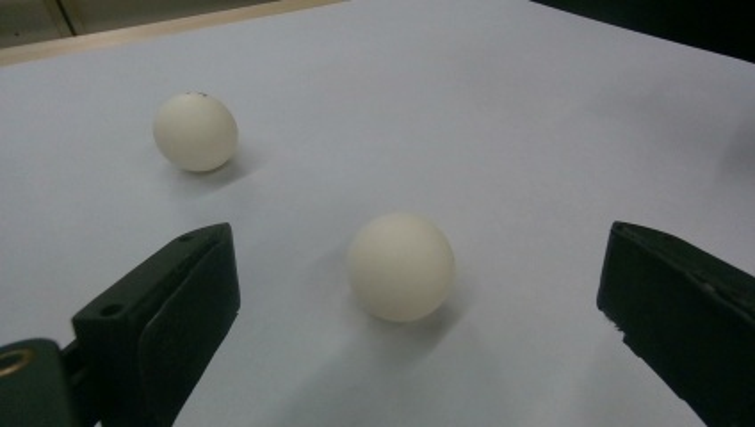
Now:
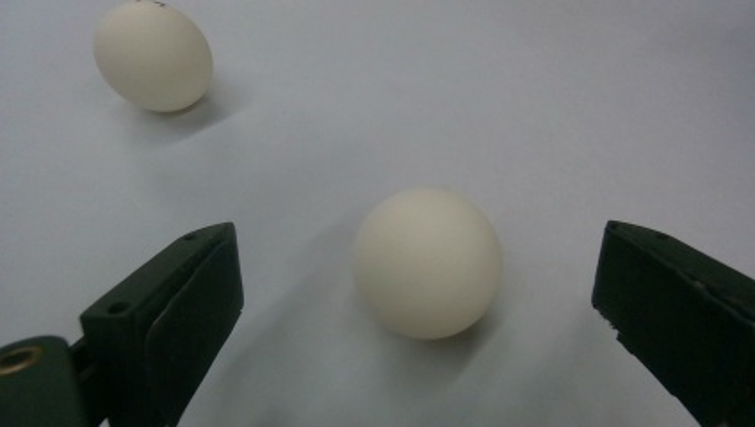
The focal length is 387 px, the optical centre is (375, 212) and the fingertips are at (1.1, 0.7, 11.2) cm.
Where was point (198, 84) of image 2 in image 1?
[226, 150]
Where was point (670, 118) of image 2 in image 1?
[599, 165]
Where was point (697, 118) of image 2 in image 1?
[620, 164]
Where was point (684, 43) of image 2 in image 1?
[609, 108]
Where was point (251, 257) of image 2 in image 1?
[264, 275]
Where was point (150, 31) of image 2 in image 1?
[192, 110]
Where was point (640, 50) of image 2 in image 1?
[574, 114]
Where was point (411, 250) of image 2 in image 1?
[384, 252]
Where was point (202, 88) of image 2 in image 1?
[228, 153]
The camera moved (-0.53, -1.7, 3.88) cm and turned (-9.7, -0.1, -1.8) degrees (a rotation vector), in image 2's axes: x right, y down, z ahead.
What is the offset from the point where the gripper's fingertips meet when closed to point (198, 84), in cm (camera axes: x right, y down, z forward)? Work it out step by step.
Match in image 1: (226, 150)
Lens distortion: small
Corrected for the turn = (226, 150) rotated by (9.7, 0.1, 1.8) degrees = (223, 75)
Shift in x = 223 - 198 = 25 px
Pixels from centre = 223 - 375 = -152 px
Depth = (focal length * move right - pixels from centre * move ahead) / shift = (387 * (-0.53) - (-152) * 3.88) / 25 = (-205.11 - (-589.76)) / 25 = 384.65 / 25 = 15.4 cm
Right of the camera = (x - centre x) * depth / focal length = (198 - 375) * 15.4 / 387 = -7.0 cm
Down from the camera = (y - centre y) * depth / focal length = (84 - 212) * 15.4 / 387 = -5.1 cm
From the fingertips = (right, down, depth) - fingertips = (-7.0, -5.1, 15.4) - (1.1, 0.7, 11.2) = (-8.1, -5.8, 4.2) cm
If I closed now, would that point be between the fingertips? no
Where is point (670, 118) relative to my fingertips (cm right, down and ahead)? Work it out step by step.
Match in image 1: (599, 165)
Lens distortion: small
Corrected for the turn = (599, 165) rotated by (9.7, 0.1, 1.8) degrees = (610, 104)
Shift in x = 610 - 670 = -60 px
Pixels from centre = 610 - 375 = 235 px
Depth = (focal length * move right - pixels from centre * move ahead) / shift = (387 * (-0.53) - 235 * 3.88) / (-60) = (-205.11 - 911.8) / (-60) = -1116.91 / (-60) = 18.6 cm
Right of the camera ≈ 14.3 cm
Down from the camera ≈ -4.6 cm
From the fingertips = (right, down, depth) - fingertips = (14.3, -4.6, 18.6) - (1.1, 0.7, 11.2) = (13.2, -5.3, 7.4) cm
If I closed now, would that point be between the fingertips? no
